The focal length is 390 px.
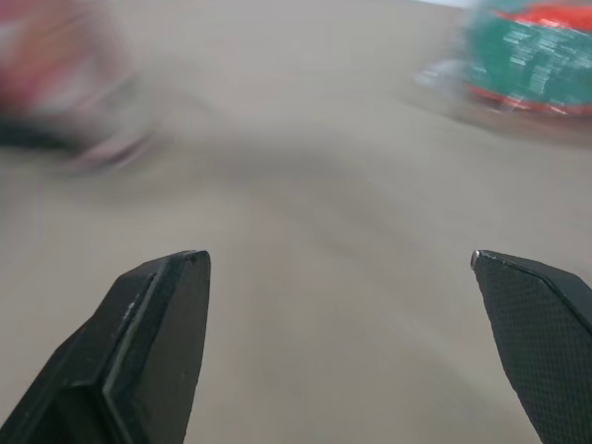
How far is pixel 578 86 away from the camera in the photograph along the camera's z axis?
26.0 cm

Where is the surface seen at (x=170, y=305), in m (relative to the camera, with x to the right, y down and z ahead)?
(-0.022, 0.015, 0.068)

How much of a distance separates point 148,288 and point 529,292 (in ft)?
0.240

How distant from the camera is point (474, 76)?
0.290 meters

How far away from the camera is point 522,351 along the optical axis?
77mm

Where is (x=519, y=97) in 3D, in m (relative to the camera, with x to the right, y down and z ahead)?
(0.162, -0.091, 0.276)

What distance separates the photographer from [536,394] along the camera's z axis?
72 mm

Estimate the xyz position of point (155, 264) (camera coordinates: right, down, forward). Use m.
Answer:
(-0.028, 0.009, 0.079)

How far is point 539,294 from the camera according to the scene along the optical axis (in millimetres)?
72

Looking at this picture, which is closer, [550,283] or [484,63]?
[550,283]

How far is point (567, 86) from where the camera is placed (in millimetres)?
262

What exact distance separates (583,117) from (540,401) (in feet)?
0.916

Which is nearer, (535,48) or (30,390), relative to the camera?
(30,390)

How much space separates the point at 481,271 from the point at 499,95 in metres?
0.238

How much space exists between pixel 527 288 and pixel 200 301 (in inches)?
2.78

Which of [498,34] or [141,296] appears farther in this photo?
[498,34]

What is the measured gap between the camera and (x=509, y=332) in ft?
0.270

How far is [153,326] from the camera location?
0.063 metres

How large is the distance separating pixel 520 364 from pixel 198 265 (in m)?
0.073

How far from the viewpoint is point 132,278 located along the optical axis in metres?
0.074

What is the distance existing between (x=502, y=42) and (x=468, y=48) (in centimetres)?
2.8
